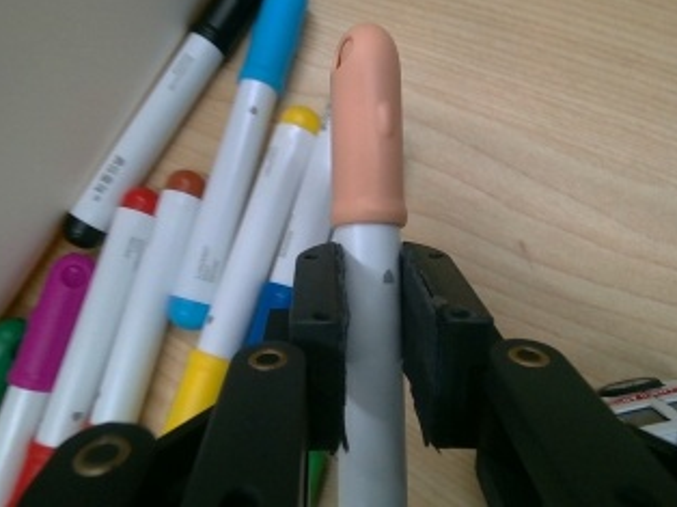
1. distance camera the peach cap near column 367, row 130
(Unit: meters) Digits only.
0.095
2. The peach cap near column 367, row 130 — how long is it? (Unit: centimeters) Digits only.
4.2
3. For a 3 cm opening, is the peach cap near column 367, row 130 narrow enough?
Yes
